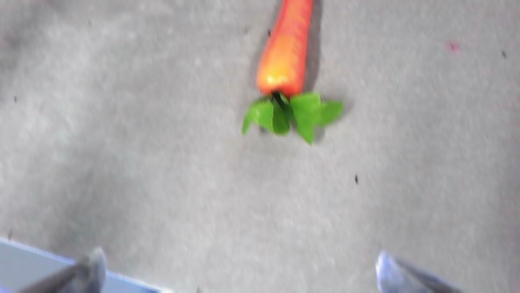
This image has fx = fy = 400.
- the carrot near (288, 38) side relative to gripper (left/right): right
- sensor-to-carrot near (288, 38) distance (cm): 33
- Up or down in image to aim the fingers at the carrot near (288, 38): up
